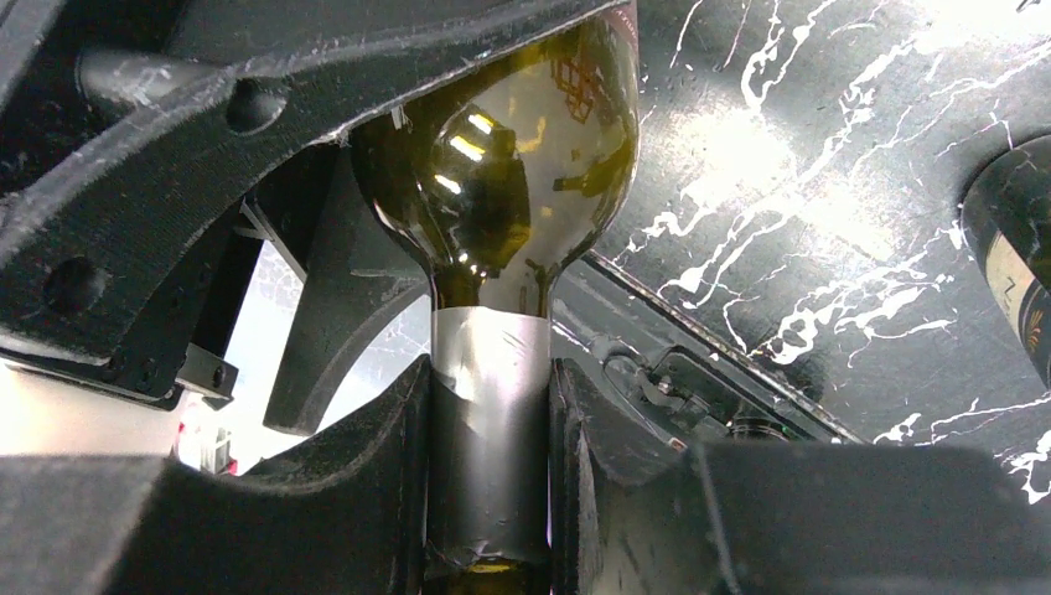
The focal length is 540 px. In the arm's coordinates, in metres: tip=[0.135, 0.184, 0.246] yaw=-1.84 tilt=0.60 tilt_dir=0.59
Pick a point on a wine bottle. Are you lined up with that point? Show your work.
Wine bottle: at (493, 166)
Spot straight below the gripper: (680, 171)
Error right in the image ≈ 0.007 m, after correcting for the viewing angle (in raw pixels, the point is left of the landing spot)
Error up in the image ≈ 0.059 m
Image right, in the arm's axes = (cos(yaw), sin(yaw)) = (cos(-1.84), sin(-1.84)) = (-0.266, -0.964)
Image up, in the arm's axes = (-sin(yaw), cos(yaw)) = (0.964, -0.266)
Move = error right × image right + error up × image up = 0.007 × (-0.266, -0.964) + 0.059 × (0.964, -0.266) = (0.055, -0.022) m
Goal = tip + move = (0.135, 0.184) + (0.055, -0.022) = (0.190, 0.162) m
Distance to move = √(0.055² + (-0.022)²) = 0.059 m
Lined up (within 0.02 m)? 0.059 ≥ 0.02, so no
